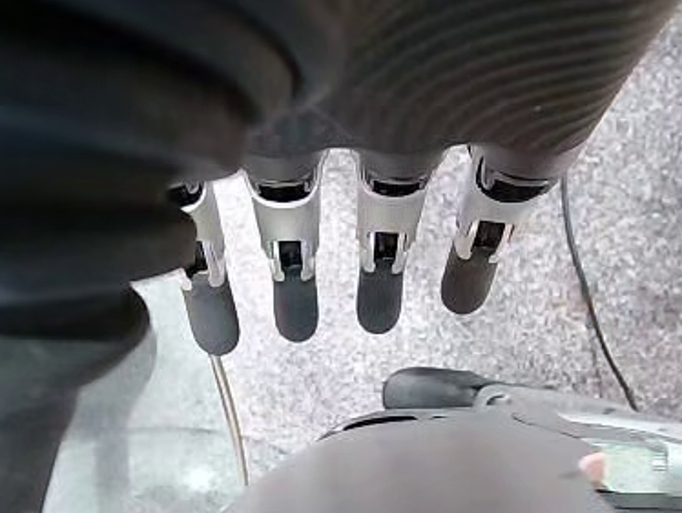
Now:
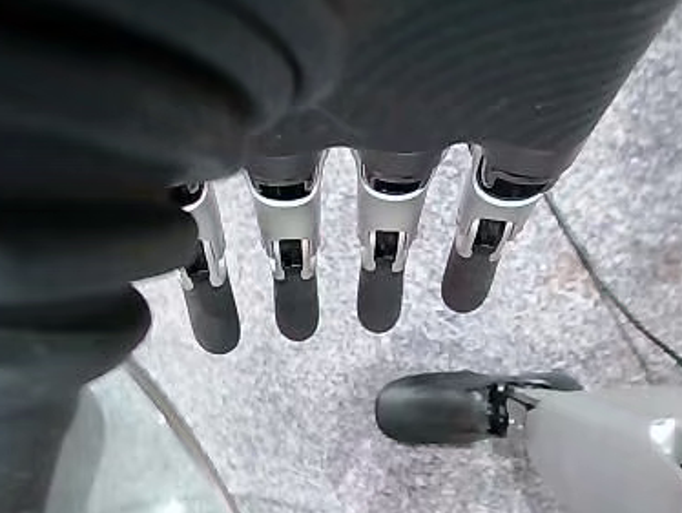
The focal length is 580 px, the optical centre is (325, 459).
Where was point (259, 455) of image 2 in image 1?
[277, 408]
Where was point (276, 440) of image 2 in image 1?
[294, 399]
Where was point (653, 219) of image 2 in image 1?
[662, 270]
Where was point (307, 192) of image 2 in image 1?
on the gripper
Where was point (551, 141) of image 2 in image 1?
on the gripper
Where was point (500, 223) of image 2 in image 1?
on the gripper
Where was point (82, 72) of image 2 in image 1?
on the gripper
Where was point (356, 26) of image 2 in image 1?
on the gripper
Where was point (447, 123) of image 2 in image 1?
on the gripper
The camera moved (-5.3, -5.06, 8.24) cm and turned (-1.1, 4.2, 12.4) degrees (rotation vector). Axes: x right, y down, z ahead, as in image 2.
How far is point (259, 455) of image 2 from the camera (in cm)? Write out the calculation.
Match in image 1: (277, 408)
Lens distortion: small
Without the rotation = (277, 408) rotated by (1.1, -4.2, -12.4) degrees = (223, 413)
Parallax in y = 413 − 455 = -42 px
Pixels from centre = 413 − 459 = -46 px
Depth = (focal length × move down − pixels from centre × move ahead) ÷ parallax = (580 × (-5.06) − (-46) × 8.24) ÷ (-42) = (-2934.8 − (-379.04)) ÷ (-42) = -2555.76 ÷ (-42) = 60.9 cm
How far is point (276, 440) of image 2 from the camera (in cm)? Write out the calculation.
Match in image 1: (294, 399)
Lens distortion: small
Without the rotation = (294, 399) rotated by (1.1, -4.2, -12.4) degrees = (238, 400)
Parallax in y = 400 − 440 = -40 px
Pixels from centre = 400 − 459 = -59 px
Depth = (focal length × move down − pixels from centre × move ahead) ÷ parallax = (580 × (-5.06) − (-59) × 8.24) ÷ (-40) = (-2934.8 − (-486.16)) ÷ (-40) = -2448.64 ÷ (-40) = 61.2 cm
